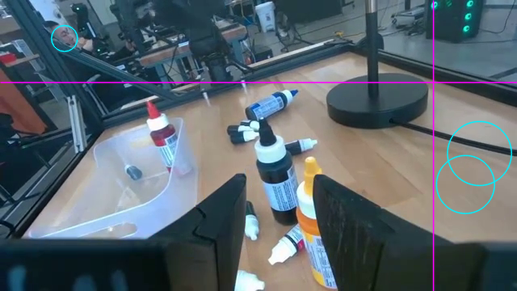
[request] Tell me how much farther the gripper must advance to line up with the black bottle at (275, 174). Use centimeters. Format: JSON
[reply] {"result_cm": 11.9}
